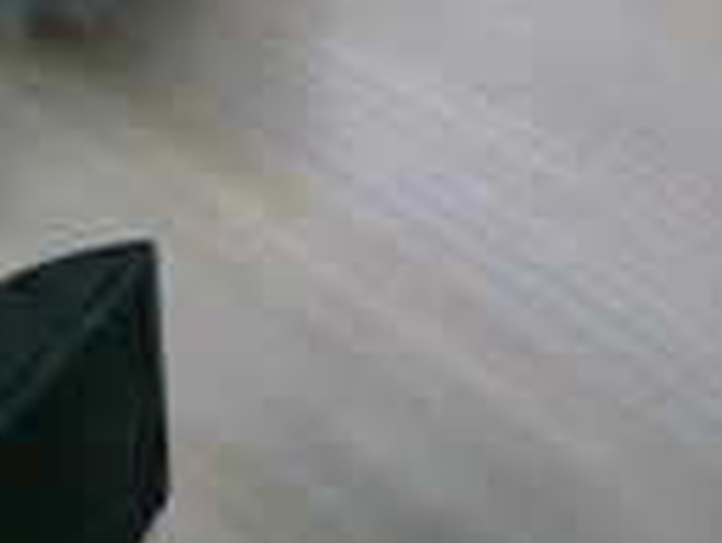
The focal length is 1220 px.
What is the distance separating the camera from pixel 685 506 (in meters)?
0.121

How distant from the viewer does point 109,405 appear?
0.086 m

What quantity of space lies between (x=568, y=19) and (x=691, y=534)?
0.064m

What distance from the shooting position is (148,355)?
93mm

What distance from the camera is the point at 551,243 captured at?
0.136 m

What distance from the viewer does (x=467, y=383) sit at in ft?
0.430

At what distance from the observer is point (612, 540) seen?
0.398 feet

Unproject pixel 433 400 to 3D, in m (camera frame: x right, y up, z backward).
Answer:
(0.008, -0.014, -0.131)

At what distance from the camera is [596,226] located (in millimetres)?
135

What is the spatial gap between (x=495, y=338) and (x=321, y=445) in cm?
2.2

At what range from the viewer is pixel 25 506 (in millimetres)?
74

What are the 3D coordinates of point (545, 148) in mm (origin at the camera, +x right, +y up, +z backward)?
(22, 14, -141)

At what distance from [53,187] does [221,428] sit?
0.039 metres

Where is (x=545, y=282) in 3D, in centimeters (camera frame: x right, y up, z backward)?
(2.1, -0.1, -13.4)

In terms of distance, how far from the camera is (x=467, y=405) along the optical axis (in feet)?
0.427
